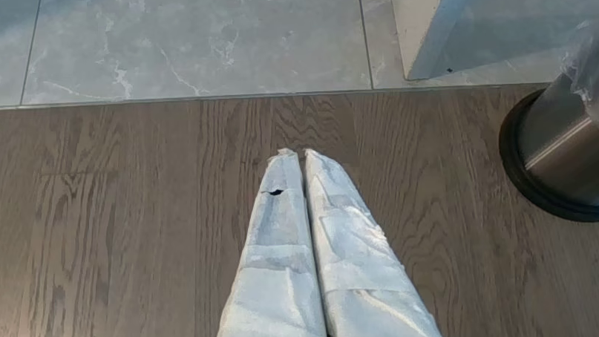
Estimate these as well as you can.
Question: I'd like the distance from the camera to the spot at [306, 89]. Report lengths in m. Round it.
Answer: approx. 0.86 metres

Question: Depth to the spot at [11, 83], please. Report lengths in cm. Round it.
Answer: approx. 84 centimetres

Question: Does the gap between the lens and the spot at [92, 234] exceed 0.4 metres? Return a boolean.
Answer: true

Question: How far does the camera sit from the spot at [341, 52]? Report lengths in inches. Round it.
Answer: approx. 35 inches

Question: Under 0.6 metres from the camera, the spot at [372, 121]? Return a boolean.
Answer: false

